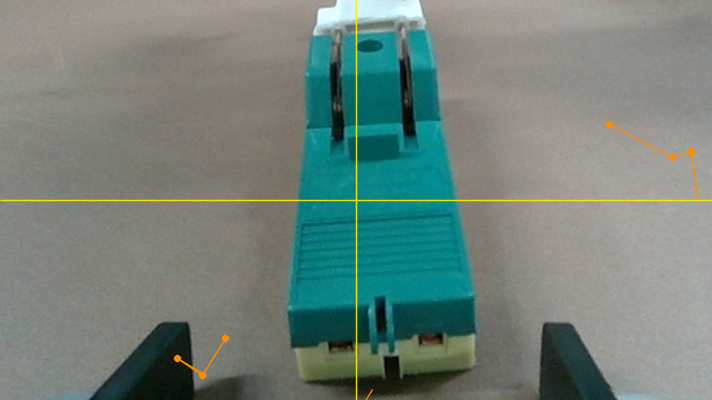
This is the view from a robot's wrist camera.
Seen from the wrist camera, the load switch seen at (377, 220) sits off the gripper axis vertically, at 1.6 inches up.
